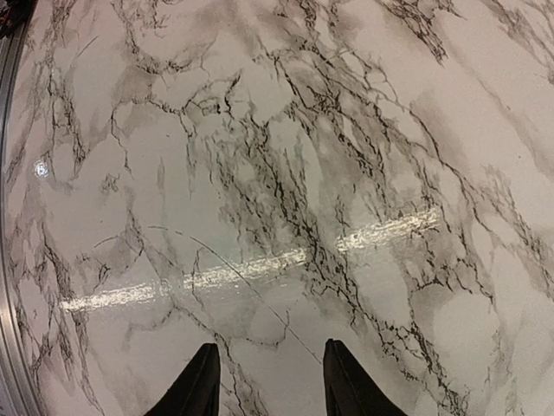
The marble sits 16.6 cm from the camera.
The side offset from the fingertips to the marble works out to 0.5 cm to the left.
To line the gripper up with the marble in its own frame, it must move 2.9 cm up.
